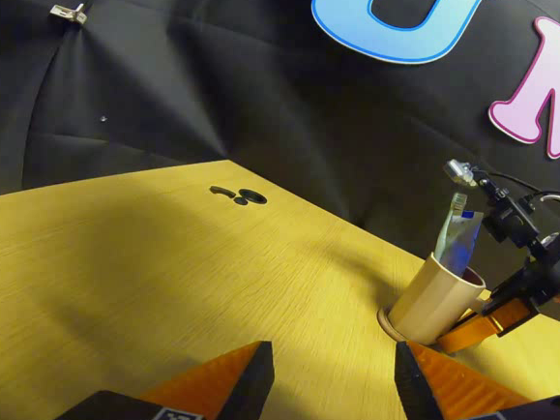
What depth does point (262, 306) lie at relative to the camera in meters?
0.279

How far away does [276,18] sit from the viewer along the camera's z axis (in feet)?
1.625

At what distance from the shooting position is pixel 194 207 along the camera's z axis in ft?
1.374

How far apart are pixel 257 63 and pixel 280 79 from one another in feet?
0.207

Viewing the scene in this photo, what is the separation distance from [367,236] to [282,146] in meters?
0.266

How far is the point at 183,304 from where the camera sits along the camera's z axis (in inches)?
9.42

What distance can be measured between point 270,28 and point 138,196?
0.426 m

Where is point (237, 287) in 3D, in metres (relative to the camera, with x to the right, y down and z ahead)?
(-0.043, 0.085, 0.292)

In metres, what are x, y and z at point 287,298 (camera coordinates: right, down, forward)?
(0.005, 0.102, 0.305)

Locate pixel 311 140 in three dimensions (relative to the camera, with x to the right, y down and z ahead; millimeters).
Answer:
(59, -152, 585)

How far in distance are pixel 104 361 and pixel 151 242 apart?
0.538 ft

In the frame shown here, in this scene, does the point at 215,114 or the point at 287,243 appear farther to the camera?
the point at 215,114

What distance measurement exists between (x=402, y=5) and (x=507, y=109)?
29.0 cm

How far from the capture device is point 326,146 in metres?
0.580

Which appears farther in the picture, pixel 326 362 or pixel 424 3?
pixel 424 3

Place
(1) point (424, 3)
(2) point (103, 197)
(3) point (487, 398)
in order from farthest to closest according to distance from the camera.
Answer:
(1) point (424, 3) > (2) point (103, 197) > (3) point (487, 398)

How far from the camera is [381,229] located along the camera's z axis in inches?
24.00

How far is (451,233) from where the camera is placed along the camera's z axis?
29.1 cm

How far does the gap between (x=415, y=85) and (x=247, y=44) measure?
13.27 inches

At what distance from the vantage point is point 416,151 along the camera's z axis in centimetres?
51.6

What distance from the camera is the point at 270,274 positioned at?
33.9 centimetres

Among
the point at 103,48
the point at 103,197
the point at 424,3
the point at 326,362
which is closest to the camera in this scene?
the point at 326,362
